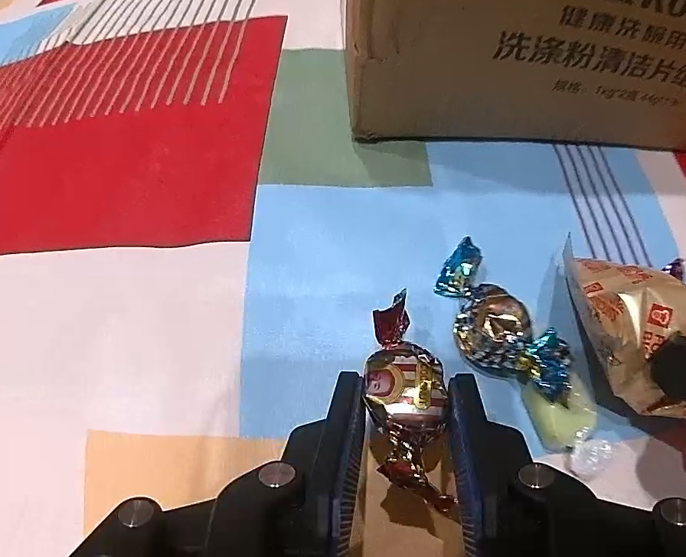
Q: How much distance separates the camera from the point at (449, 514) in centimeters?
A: 12.3
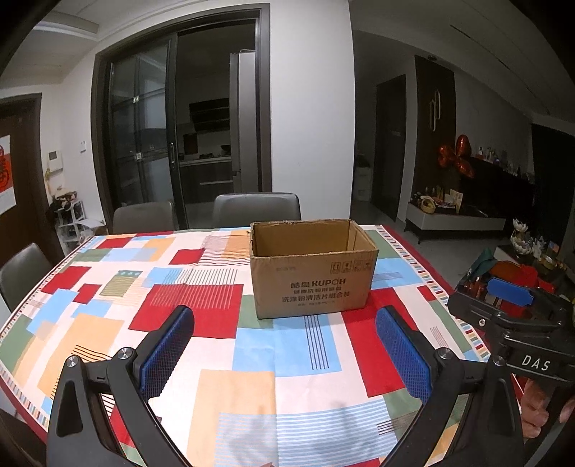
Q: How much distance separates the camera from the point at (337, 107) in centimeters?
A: 129.4
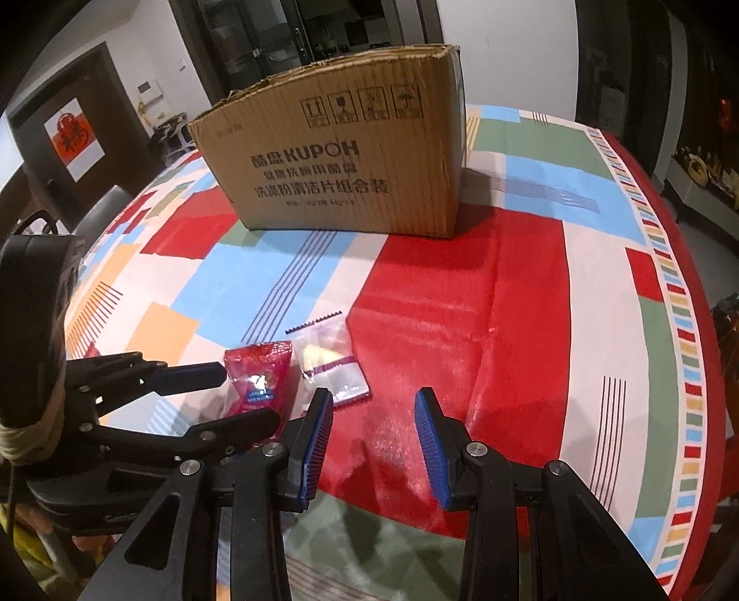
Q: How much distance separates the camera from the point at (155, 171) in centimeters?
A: 156.0
